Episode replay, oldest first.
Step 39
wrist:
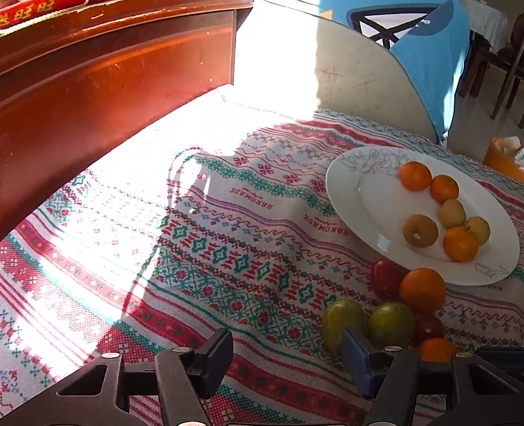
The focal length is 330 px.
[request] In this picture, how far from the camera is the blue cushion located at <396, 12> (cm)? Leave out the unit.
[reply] 32.7
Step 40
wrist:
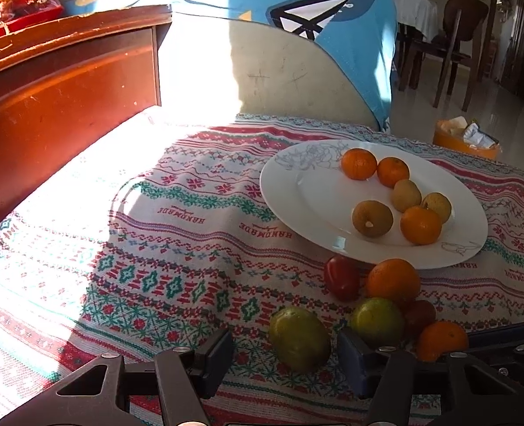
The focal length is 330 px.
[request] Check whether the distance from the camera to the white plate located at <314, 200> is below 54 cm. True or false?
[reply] True.
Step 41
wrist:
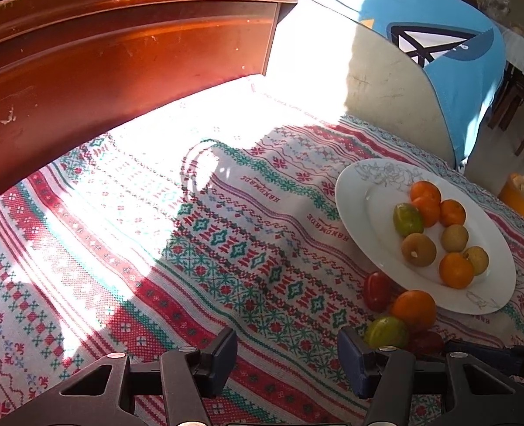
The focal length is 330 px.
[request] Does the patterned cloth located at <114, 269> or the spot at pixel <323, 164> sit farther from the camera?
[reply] spot at pixel <323, 164>
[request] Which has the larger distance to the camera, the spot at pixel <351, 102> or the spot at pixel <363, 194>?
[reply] spot at pixel <351, 102>
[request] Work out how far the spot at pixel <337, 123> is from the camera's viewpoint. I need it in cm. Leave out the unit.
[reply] 40.8
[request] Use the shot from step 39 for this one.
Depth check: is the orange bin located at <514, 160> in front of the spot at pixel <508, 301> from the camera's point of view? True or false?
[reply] False.
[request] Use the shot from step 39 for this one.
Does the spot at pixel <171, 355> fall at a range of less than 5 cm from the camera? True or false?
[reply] False.
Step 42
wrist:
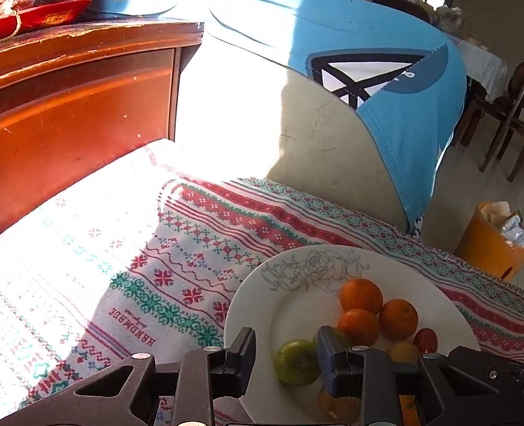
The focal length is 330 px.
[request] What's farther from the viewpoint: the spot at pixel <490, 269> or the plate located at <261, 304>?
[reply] spot at pixel <490, 269>
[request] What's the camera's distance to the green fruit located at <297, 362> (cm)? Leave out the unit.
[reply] 17.3
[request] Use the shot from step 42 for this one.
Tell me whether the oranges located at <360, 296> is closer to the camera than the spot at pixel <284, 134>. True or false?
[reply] True.
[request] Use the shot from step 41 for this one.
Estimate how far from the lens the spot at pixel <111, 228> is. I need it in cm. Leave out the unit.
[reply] 22.3
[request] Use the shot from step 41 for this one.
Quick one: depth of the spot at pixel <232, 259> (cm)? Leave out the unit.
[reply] 22.5
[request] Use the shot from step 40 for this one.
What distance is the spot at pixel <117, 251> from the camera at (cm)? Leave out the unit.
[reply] 21.1
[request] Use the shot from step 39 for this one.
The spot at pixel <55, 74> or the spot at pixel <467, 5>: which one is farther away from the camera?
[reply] spot at pixel <467, 5>
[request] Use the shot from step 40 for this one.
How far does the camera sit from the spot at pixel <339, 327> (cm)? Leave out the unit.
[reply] 17.0
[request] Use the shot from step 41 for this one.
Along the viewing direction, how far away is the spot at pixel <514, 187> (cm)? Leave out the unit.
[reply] 63.0
